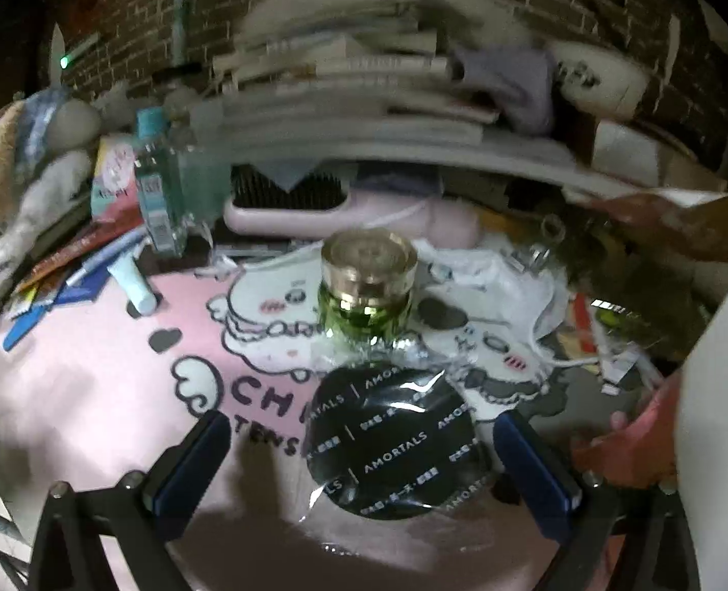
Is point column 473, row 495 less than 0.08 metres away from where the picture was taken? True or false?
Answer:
False
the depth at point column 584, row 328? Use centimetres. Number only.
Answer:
17.6
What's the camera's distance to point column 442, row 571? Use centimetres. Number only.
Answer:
7.7
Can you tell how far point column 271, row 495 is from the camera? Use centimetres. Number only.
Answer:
9.8
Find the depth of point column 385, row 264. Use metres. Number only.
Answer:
0.136
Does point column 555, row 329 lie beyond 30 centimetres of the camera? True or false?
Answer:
False
